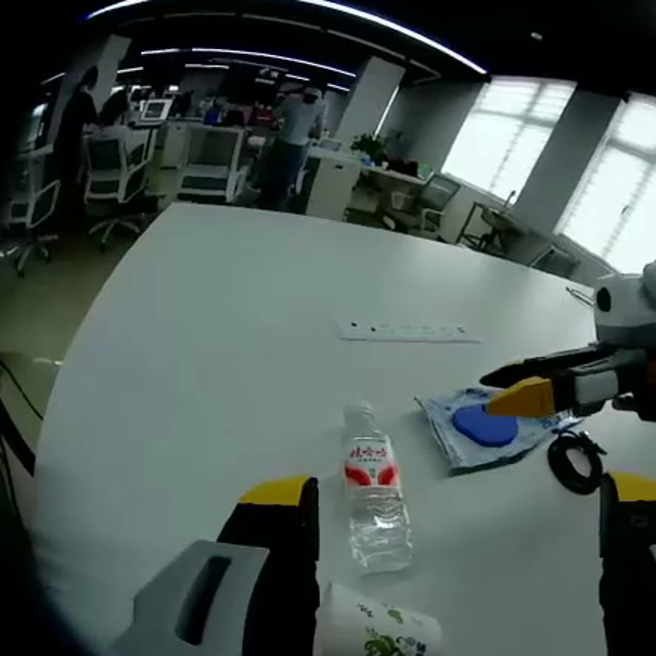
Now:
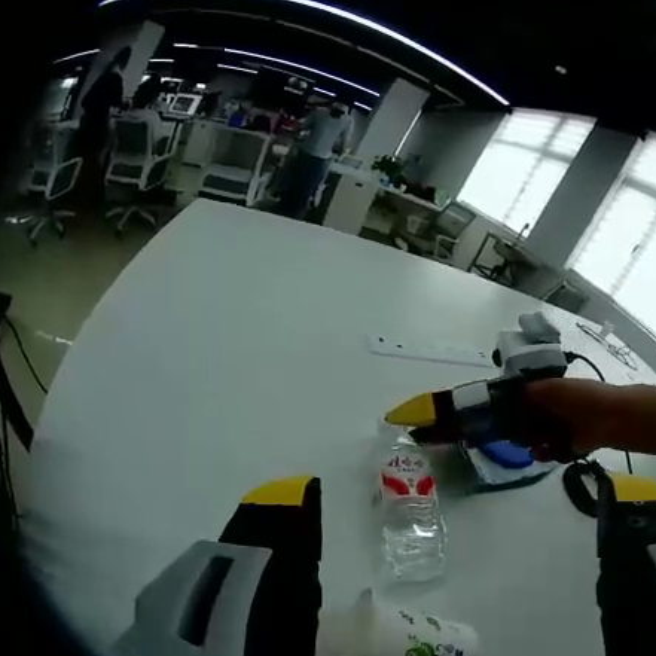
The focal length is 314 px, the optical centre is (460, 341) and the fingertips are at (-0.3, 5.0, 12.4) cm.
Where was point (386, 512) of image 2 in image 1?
[351, 503]
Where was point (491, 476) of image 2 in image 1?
[466, 458]
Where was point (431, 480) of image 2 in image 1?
[393, 469]
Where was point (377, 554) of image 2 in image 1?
[344, 545]
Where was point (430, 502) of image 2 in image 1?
[392, 491]
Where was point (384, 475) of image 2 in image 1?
[347, 466]
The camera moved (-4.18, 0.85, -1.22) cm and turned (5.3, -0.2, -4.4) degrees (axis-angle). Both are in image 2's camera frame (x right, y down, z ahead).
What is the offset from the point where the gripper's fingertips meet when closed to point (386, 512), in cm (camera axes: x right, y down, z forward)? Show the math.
In image 1: (351, 503)
Lens distortion: too large to triangulate
Depth by eye ~ 22.5 cm
Right of the camera ~ -6.1 cm
Down from the camera ~ 14.0 cm
From the fingertips = (right, down, depth) - fingertips = (-6.1, 14.0, 22.5) - (-0.3, 5.0, 12.4) = (-5.8, 9.0, 10.1) cm
Would the fingertips close on that exact spot? no
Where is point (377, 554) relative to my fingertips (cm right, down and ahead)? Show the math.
In image 1: (344, 545)
Lens distortion: too large to triangulate
Depth by eye ~ 22.0 cm
Right of the camera ~ -7.2 cm
Down from the camera ~ 18.5 cm
From the fingertips = (right, down, depth) - fingertips = (-7.2, 18.5, 22.0) - (-0.3, 5.0, 12.4) = (-6.9, 13.5, 9.6) cm
Would the fingertips close on that exact spot? no
